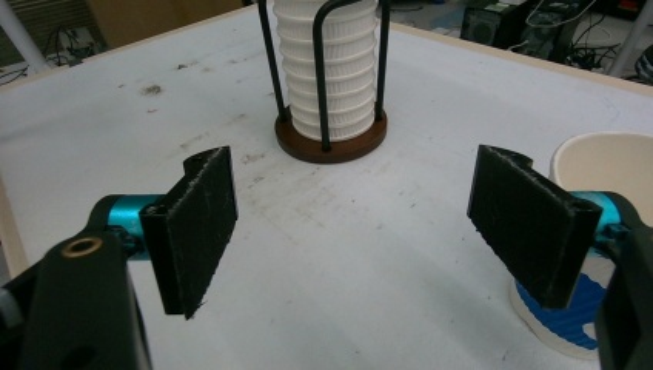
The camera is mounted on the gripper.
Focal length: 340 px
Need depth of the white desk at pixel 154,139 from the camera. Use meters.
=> Close to 0.337 meters.
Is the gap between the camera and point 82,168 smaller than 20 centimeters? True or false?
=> false
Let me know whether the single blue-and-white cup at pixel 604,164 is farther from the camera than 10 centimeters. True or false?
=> true
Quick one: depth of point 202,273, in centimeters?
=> Around 8.2 centimeters.
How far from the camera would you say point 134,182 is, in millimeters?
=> Close to 290 millimeters.
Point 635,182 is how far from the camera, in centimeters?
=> It's 15.9 centimeters away.
